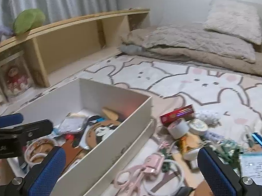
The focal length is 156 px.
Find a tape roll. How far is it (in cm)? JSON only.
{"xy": [178, 128], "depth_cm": 33.3}
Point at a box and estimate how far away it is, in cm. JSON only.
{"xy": [105, 156], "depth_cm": 25.1}
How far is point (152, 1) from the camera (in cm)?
114.6
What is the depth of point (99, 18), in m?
0.805
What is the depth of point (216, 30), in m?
0.770
